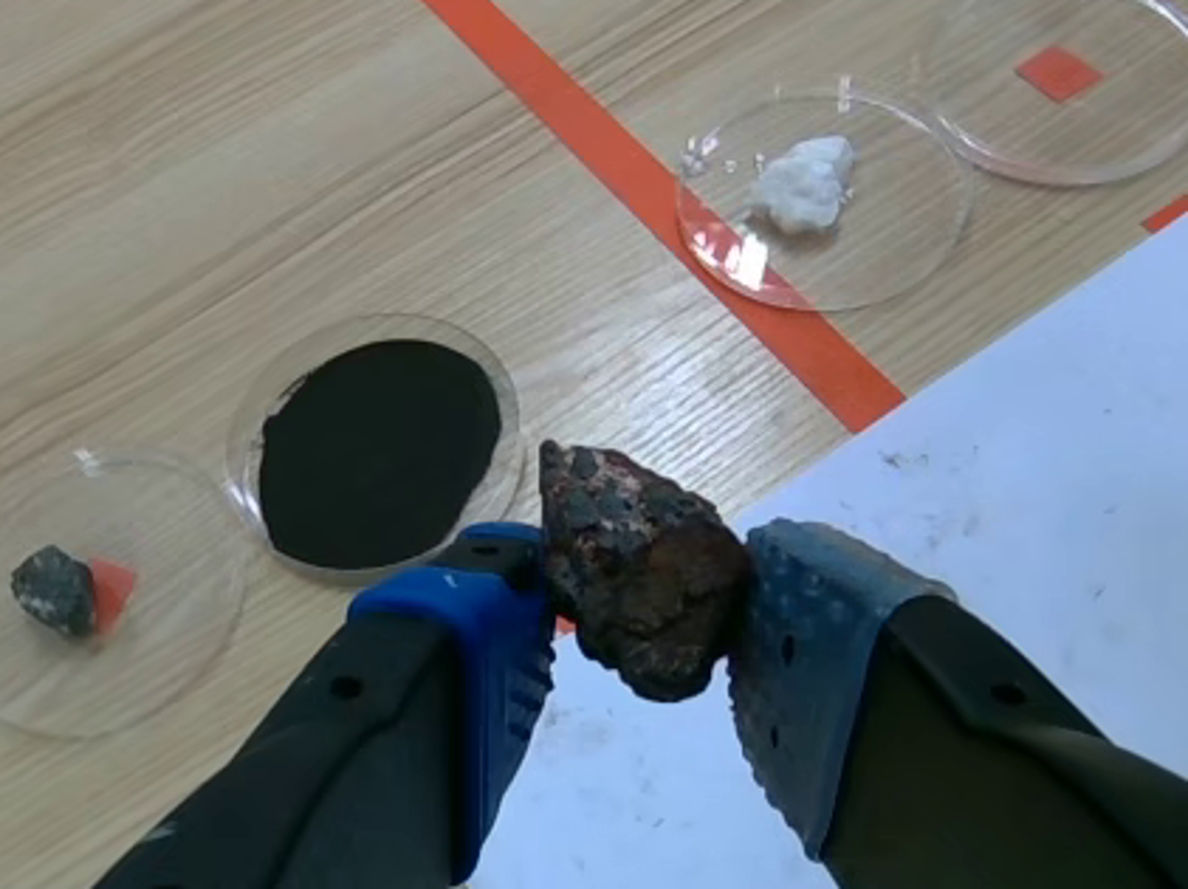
Q1. 2 inches of clearance, enough for the small dark stone?
A1. Yes.

Q2. Distance of the small dark stone from the lens? Roughly is fine.
A2. 12 inches.

Q3. Tell me the distance from the camera to the rough brown mineral. Roughly is fine.
A3. 5 inches.

